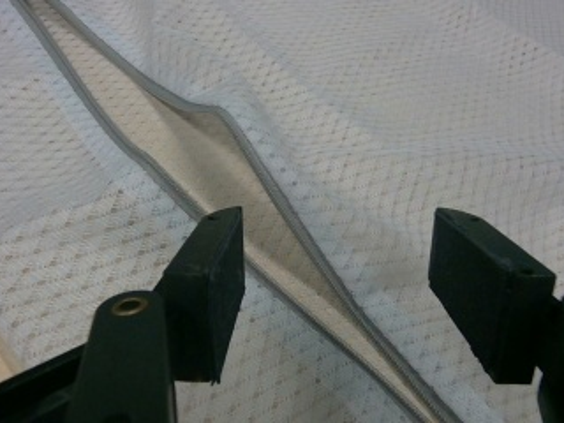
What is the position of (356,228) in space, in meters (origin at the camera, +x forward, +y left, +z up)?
(0.145, -0.029, -0.006)

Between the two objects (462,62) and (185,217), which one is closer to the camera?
(185,217)

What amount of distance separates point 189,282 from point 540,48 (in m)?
0.27

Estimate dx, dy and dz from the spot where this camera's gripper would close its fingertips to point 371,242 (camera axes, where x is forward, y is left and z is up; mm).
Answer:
(32, -18, -5)

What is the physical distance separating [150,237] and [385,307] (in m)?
0.09

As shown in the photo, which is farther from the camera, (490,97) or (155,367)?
(490,97)

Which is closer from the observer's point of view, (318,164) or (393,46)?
(318,164)

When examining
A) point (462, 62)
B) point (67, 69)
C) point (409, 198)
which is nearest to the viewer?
point (409, 198)

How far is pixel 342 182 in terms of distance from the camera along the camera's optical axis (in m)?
0.16

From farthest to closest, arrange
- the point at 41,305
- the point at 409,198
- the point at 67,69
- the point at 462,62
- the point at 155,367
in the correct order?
the point at 462,62, the point at 67,69, the point at 409,198, the point at 41,305, the point at 155,367

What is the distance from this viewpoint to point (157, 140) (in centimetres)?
18.1

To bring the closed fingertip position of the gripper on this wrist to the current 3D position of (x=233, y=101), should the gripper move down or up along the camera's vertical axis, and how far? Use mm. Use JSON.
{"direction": "up", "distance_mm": 50}

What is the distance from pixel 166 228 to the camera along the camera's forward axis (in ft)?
0.45

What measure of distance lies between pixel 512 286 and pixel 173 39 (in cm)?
18.4

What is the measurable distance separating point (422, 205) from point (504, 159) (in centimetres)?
5.1

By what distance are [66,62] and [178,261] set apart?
7.06 inches

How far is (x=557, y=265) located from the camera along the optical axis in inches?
5.94

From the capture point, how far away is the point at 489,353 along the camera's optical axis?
0.07 m

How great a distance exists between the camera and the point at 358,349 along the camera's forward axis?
0.13m

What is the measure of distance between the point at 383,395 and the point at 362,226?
59 mm

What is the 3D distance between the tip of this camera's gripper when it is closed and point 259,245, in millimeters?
48

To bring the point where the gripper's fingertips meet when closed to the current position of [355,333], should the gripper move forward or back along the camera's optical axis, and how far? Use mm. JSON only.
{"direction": "forward", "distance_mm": 23}

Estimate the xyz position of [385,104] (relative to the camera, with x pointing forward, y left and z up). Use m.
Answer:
(0.205, -0.056, 0.058)

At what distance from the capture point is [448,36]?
0.24m

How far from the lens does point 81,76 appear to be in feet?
0.65

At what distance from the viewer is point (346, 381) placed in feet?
0.40

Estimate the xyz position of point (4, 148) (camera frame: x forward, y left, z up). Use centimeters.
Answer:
(17.0, 11.9, 2.7)
